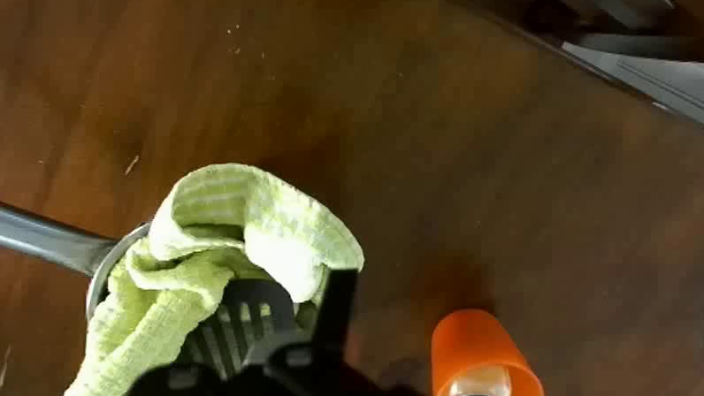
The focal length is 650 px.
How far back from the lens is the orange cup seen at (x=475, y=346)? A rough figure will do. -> 0.46m
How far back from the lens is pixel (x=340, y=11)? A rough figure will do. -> 0.42m
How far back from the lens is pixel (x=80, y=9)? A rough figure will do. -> 0.41m
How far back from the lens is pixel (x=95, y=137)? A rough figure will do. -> 0.44m
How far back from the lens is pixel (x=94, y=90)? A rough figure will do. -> 0.43m
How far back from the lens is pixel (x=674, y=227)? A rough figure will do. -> 0.49m
